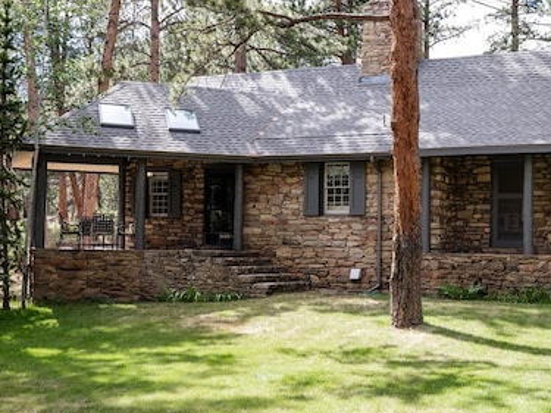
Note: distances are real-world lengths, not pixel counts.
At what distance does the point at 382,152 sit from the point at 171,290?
15.5 ft

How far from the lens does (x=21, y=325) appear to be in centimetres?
1050

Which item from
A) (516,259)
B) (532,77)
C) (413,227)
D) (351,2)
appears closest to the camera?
(413,227)

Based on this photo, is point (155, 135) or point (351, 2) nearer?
point (155, 135)

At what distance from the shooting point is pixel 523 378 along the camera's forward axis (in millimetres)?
6188

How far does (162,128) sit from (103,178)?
26.0 metres

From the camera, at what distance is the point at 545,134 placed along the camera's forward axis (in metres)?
11.6

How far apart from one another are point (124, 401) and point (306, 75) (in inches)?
481

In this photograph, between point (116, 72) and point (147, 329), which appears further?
point (116, 72)

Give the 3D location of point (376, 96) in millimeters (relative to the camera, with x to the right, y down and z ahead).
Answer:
(2241, -2439, 15091)

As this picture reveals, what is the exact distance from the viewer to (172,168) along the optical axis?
15642 mm

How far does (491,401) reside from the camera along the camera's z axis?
553cm

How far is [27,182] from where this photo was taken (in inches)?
480

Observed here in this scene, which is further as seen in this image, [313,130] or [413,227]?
[313,130]

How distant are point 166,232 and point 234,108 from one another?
3.27m

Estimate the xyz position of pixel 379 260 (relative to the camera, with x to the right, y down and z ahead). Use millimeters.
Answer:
(1993, 1038, 13075)

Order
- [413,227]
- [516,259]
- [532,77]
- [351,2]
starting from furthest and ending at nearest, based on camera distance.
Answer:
[351,2]
[532,77]
[516,259]
[413,227]

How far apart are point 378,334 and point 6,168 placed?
23.1 ft

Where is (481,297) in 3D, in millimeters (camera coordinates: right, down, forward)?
(3575, 1589, 11744)

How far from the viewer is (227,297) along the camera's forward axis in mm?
12620

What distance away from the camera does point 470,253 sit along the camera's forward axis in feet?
42.0

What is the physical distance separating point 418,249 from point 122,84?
32.5ft

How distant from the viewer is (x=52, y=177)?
35160 mm
